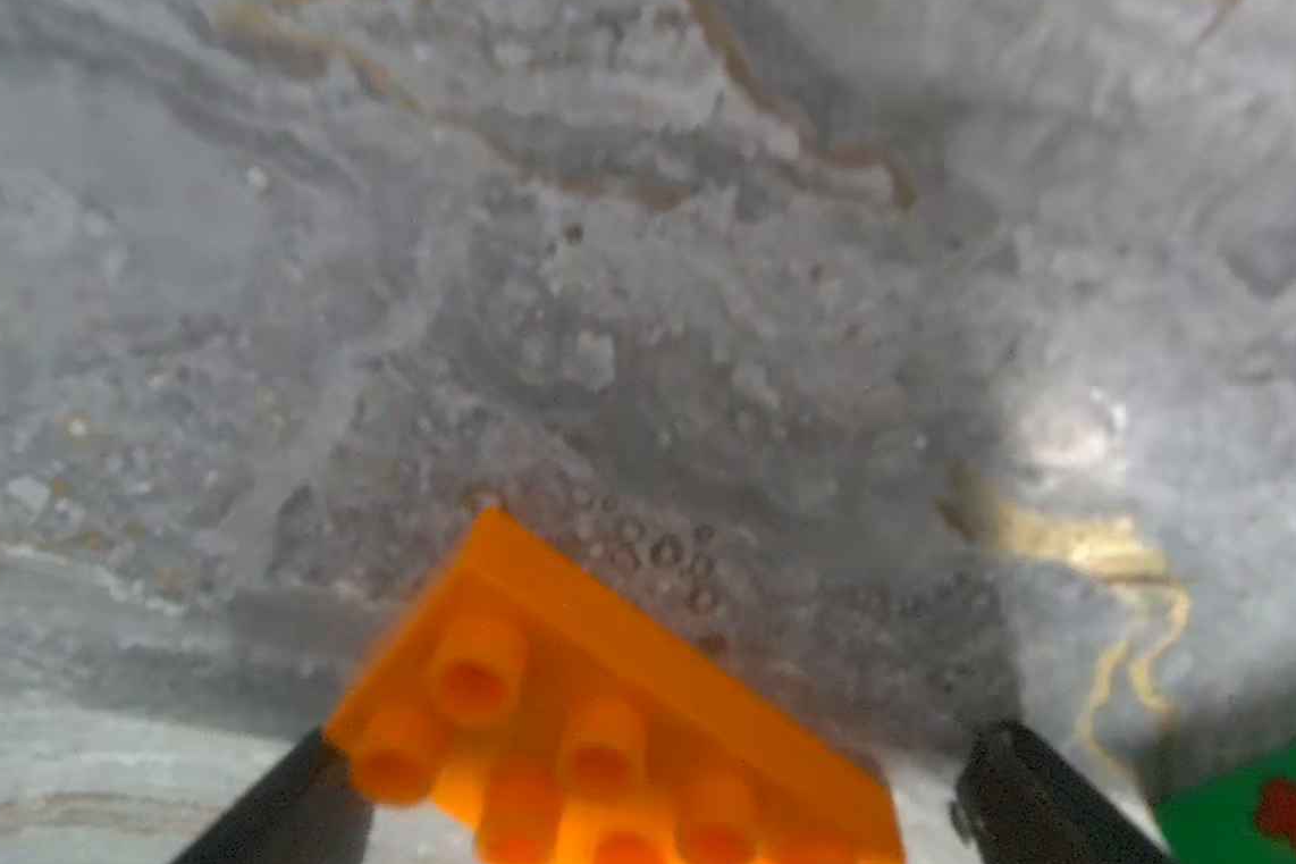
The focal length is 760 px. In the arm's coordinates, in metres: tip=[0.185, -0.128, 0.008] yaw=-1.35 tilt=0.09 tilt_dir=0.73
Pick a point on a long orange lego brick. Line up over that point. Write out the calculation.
Long orange lego brick: at (615, 757)
Going straight down, the gripper lands at: (674, 771)
Gap right in the picture ~ -0.006 m
Gap up in the picture ~ 0.014 m
Picture right, in the arm's axes = (cos(yaw), sin(yaw)) = (cos(-1.35), sin(-1.35)) = (0.219, -0.976)
Picture up, in the arm's axes = (-sin(yaw), cos(yaw)) = (0.976, 0.219)
Move = gap right * picture right + gap up * picture up = -0.006 * (0.219, -0.976) + 0.014 * (0.976, 0.219) = (0.012, 0.009) m
Target = tip + move = (0.185, -0.128) + (0.012, 0.009) = (0.197, -0.119) m
Distance to move = sqrt(0.012**2 + 0.009**2) = 0.015 m
Lined up before the move (within 0.02 m)? 0.015 < 0.02, so yes
